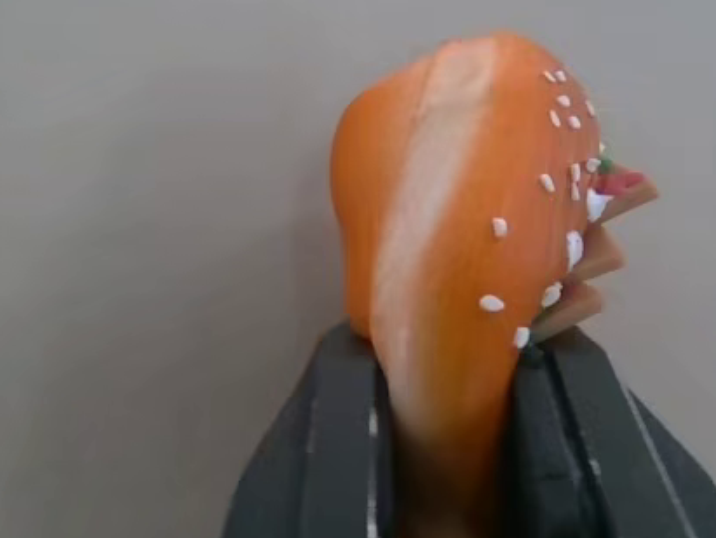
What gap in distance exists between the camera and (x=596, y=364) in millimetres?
71

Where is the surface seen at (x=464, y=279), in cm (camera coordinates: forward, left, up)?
(7.1, -1.1, -0.1)

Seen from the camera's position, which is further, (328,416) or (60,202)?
(60,202)

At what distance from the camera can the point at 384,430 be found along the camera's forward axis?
66 millimetres

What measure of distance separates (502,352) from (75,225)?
0.095m

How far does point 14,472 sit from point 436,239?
74 millimetres

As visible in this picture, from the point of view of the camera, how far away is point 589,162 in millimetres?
87

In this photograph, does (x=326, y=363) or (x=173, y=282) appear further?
(x=173, y=282)

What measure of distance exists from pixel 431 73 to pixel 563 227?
0.026m

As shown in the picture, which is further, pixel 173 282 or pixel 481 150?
pixel 173 282

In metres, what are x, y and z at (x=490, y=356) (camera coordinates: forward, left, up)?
(0.070, -0.014, -0.009)

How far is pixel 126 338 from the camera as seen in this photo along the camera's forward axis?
0.118m

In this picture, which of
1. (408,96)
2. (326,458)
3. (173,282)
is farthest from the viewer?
(173,282)

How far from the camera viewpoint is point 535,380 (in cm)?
7.1

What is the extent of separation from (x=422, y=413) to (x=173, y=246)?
0.247ft

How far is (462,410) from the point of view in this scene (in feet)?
0.230

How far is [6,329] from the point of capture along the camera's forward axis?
12.0cm

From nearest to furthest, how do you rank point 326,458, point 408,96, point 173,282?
1. point 326,458
2. point 408,96
3. point 173,282

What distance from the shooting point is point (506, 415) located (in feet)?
0.234

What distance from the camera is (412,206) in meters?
0.076

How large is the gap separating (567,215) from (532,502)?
0.034 m

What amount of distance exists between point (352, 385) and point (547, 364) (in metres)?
0.021

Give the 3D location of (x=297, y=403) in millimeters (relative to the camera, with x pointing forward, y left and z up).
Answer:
(67, 6, -13)
